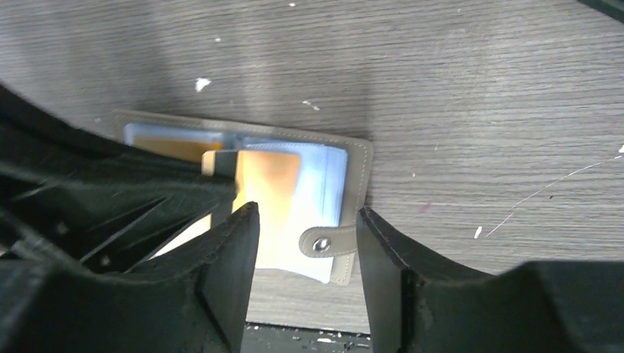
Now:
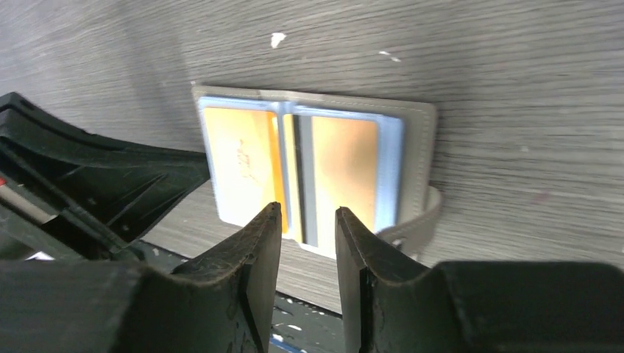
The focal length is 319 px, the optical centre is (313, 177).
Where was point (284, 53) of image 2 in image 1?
[209, 97]
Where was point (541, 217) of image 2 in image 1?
[427, 221]
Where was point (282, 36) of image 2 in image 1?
[207, 82]
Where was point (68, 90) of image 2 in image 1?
out of view
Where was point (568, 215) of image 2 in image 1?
[442, 218]
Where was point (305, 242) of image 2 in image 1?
hidden
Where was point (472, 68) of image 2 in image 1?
[375, 118]
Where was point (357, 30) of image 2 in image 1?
[282, 83]
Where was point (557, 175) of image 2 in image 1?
[434, 191]
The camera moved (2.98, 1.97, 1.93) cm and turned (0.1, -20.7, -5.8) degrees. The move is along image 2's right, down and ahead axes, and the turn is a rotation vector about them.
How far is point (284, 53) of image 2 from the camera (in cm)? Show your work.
Same point in image 1: (209, 97)
Lens distortion: small
Without the rotation = (209, 97) rotated by (-0.1, 20.7, 5.8) degrees = (336, 97)
Parallax in x = 336 - 284 = 52 px
Pixels from centre = 336 - 313 = 23 px
Depth = (focal length · move right - pixels from centre · move ahead) / parallax = (319 · 2.98 - 23 · 1.93) / 52 = (950.62 - 44.39) / 52 = 906.23 / 52 = 17.4 cm
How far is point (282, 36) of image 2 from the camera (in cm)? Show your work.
Same point in image 1: (207, 82)
Lens distortion: small
Without the rotation = (207, 82) rotated by (-0.1, 20.7, 5.8) degrees = (335, 83)
Parallax in x = 335 - 282 = 53 px
Pixels from centre = 335 - 313 = 22 px
Depth = (focal length · move right - pixels from centre · move ahead) / parallax = (319 · 2.98 - 22 · 1.93) / 53 = (950.62 - 42.46) / 53 = 908.16 / 53 = 17.1 cm
